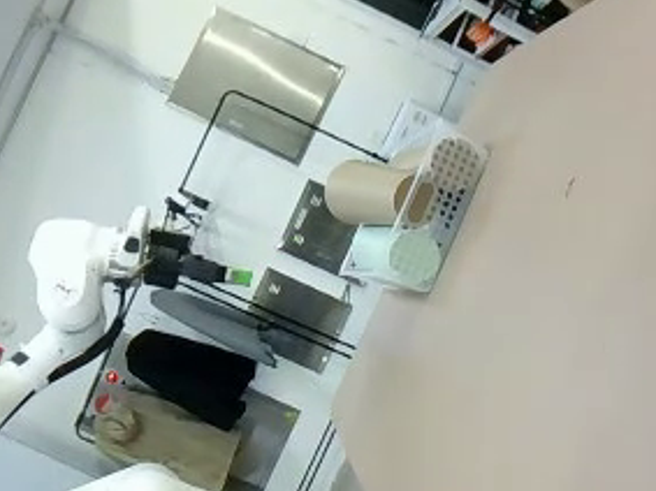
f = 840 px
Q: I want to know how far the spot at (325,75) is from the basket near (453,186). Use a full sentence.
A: Going straight from the spot at (325,75) to the basket near (453,186) covers 3.28 metres.
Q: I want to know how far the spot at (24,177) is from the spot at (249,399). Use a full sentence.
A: Going straight from the spot at (24,177) to the spot at (249,399) covers 1.60 metres.
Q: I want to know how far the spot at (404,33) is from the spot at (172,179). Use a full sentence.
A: Going straight from the spot at (404,33) to the spot at (172,179) covers 1.38 metres.
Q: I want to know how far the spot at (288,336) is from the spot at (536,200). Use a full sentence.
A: Going straight from the spot at (288,336) to the spot at (536,200) covers 3.55 metres.
